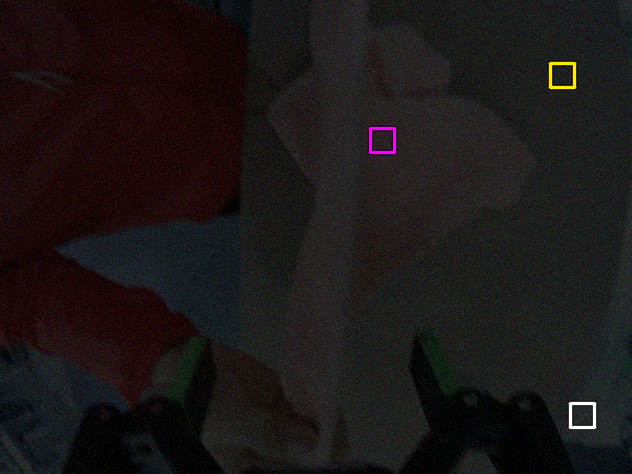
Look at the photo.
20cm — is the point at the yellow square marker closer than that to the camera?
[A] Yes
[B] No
B
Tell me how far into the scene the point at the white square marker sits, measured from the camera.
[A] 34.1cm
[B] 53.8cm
B
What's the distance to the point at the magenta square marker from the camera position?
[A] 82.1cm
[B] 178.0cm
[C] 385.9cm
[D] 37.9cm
D
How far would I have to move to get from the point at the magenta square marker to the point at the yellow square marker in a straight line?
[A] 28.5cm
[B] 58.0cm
A
